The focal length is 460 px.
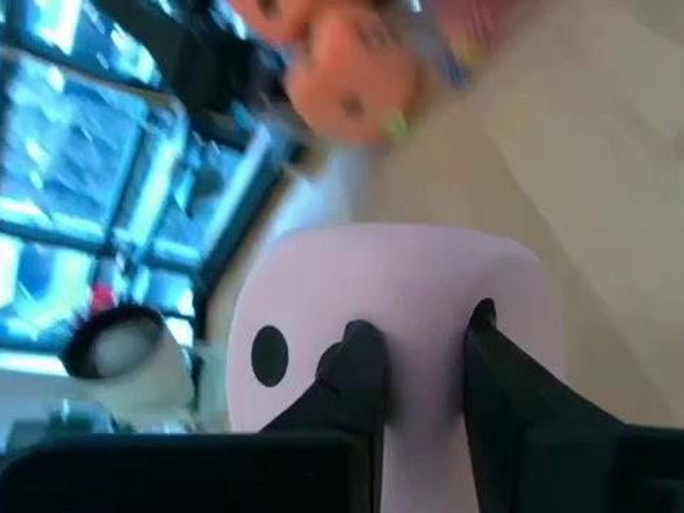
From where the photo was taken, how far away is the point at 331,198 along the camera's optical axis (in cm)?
47.0

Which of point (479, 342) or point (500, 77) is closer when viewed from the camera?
point (479, 342)

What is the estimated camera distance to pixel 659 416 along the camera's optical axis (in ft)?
0.562

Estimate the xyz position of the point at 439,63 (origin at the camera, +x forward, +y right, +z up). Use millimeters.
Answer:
(353, 76, 149)

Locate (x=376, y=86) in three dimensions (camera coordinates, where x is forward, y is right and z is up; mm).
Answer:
(363, 28, 134)

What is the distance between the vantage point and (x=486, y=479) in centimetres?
6.7

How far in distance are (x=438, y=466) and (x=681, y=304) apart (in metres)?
0.141

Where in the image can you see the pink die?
[395,305]

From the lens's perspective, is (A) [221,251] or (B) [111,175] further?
(B) [111,175]

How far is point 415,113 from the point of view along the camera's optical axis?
0.377 meters

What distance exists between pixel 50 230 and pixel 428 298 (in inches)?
157.58

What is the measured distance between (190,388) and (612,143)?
0.546 metres

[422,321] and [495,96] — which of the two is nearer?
[422,321]

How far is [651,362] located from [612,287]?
1.46 inches

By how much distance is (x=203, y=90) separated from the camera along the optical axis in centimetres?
47.1

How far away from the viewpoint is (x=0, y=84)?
9.823ft

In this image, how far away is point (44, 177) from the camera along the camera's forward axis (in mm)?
3314

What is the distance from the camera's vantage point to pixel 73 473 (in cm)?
3.8
